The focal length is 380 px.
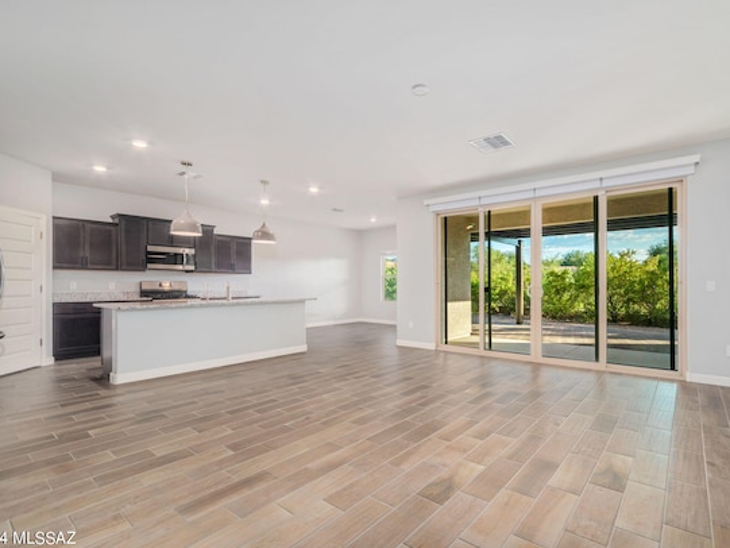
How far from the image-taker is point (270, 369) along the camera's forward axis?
5.19 meters

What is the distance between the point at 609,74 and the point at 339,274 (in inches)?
341

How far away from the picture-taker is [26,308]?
17.9 ft

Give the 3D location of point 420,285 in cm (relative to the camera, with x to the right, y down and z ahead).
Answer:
(100, 21, 665)

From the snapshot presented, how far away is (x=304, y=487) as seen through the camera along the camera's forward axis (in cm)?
216

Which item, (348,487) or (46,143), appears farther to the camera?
(46,143)

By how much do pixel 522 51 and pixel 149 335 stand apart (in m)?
4.92

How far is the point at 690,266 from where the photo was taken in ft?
13.6

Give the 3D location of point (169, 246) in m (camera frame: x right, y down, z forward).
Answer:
(-3.53, -0.50, 7.14)

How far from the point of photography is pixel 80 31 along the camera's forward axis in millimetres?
2578

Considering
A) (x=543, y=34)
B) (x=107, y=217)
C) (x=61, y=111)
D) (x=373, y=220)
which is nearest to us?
(x=543, y=34)

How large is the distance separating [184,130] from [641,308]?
5807 millimetres

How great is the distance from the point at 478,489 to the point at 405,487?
412 millimetres

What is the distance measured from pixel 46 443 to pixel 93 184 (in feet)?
16.3

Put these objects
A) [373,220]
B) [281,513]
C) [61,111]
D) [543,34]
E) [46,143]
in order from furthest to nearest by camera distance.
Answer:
1. [373,220]
2. [46,143]
3. [61,111]
4. [543,34]
5. [281,513]

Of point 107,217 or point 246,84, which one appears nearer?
point 246,84

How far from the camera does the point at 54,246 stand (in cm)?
610

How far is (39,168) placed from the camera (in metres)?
5.62

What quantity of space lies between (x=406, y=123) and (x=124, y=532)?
3.70 metres

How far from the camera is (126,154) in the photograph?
497cm

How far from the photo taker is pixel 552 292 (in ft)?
17.3

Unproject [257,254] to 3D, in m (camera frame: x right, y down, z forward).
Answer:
(-2.50, -0.45, 9.05)

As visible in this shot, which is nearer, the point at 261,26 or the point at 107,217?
the point at 261,26
